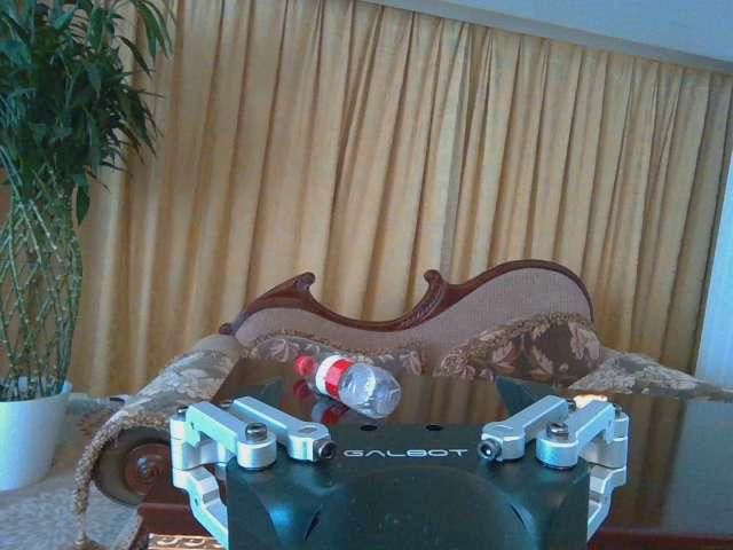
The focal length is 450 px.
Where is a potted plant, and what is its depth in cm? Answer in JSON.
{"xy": [75, 114], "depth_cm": 161.0}
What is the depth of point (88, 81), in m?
1.616
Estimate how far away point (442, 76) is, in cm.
248.9
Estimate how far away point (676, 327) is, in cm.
282.5
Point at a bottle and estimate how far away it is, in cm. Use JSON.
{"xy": [368, 389], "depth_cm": 58.1}
